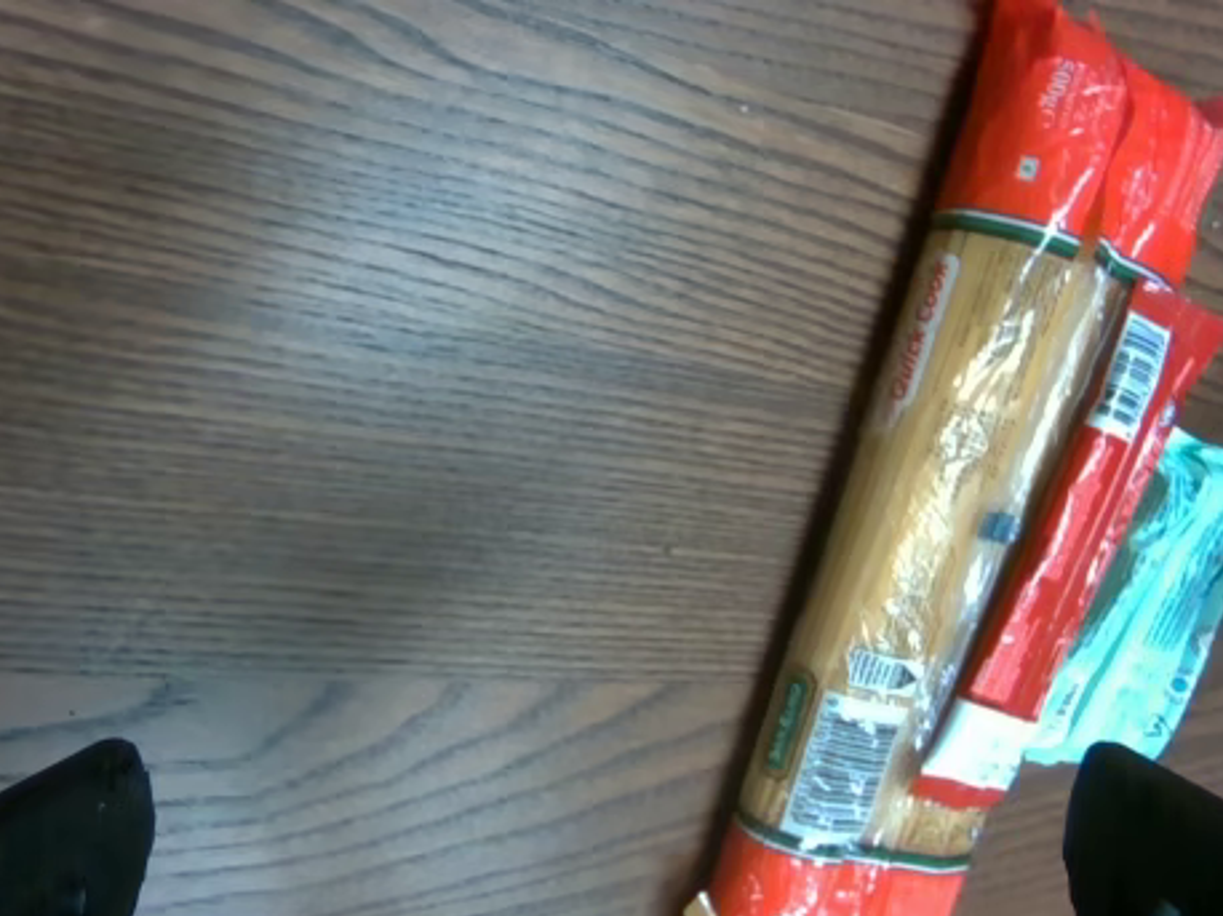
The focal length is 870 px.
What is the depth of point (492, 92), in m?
0.199
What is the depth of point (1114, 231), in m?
0.230
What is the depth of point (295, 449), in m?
0.200
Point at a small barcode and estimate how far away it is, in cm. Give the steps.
Pixel: (1136, 369)
Endpoints: (1112, 434), (1152, 324)
Span in the image = √((1152 - 1112)² + (434 - 324)²) = 117 px
Actual span ≈ 3.2 cm
Distance from the camera = focal length · actual span / span in the image = 870 · 3.2 / 117 = 23.8 cm
